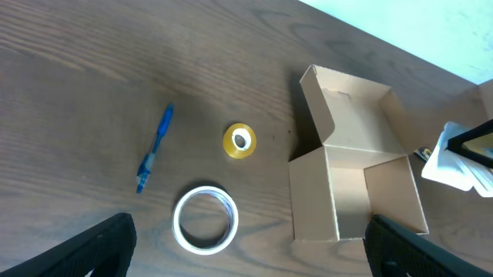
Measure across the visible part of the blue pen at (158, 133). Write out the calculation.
Real size ~ 13.6 cm
Edge pixels: (137, 188), (171, 103)
Size in the image = sqrt((171 - 137)**2 + (188 - 103)**2) = 92 px
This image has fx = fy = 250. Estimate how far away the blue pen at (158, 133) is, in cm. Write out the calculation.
Depth = focal length * real size / size in the image = 250 * 13.6 / 92 = 37.0 cm
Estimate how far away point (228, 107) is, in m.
0.442
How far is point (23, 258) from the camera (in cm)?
27.3
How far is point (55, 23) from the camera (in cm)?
36.7
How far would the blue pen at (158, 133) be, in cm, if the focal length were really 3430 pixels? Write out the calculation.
Depth = focal length * real size / size in the image = 3430 * 13.6 / 92 = 507.0 cm
